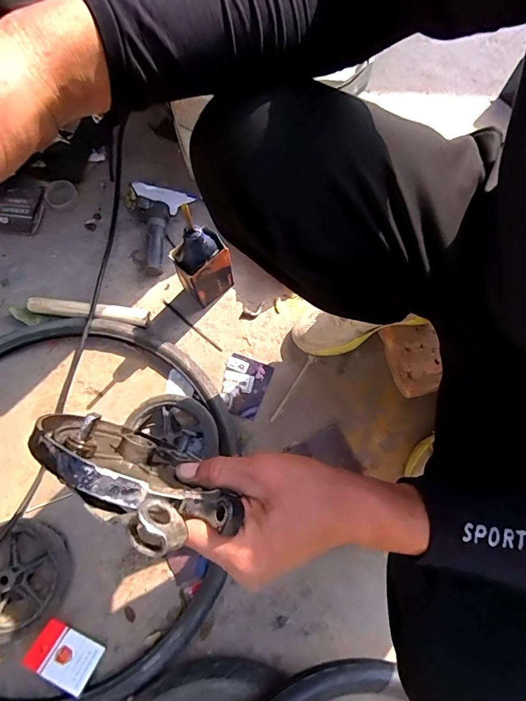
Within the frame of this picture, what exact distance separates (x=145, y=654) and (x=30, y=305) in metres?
0.591

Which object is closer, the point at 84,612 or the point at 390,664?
the point at 390,664

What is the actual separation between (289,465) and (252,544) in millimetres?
54

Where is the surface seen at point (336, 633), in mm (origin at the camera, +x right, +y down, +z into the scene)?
(108, 418, 602)

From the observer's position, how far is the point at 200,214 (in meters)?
0.839

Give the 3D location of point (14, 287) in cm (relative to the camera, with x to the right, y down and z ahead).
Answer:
(-46.7, -11.8, 76.8)

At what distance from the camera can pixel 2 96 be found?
7.22 inches

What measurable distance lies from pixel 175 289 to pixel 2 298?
321 millimetres

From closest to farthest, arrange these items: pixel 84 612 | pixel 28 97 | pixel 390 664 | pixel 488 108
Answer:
pixel 28 97 → pixel 390 664 → pixel 84 612 → pixel 488 108

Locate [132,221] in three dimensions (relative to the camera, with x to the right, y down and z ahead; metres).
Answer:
(-0.260, -0.256, 0.812)

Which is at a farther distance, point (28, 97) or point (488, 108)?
point (488, 108)

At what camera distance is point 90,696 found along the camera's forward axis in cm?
55.8

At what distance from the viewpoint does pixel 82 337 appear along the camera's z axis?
0.714m

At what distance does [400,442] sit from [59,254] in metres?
0.723

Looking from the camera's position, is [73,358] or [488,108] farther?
[488,108]

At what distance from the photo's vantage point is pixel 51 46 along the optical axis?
193 mm

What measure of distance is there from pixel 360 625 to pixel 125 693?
342 mm

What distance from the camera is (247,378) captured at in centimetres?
72.5

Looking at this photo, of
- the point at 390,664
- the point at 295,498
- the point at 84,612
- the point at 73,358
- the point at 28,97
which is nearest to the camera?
the point at 28,97

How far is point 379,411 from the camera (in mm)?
704

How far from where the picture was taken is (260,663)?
56.4 centimetres

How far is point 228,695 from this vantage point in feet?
1.702
